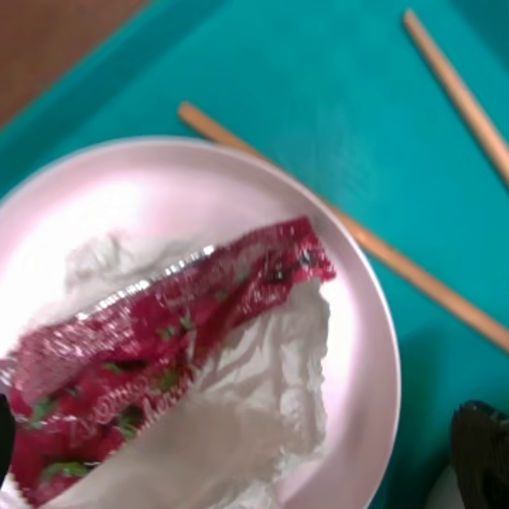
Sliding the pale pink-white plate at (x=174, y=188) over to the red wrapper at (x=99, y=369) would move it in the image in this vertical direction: down.
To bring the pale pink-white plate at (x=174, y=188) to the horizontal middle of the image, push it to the right.
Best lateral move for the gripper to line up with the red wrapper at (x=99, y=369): left.
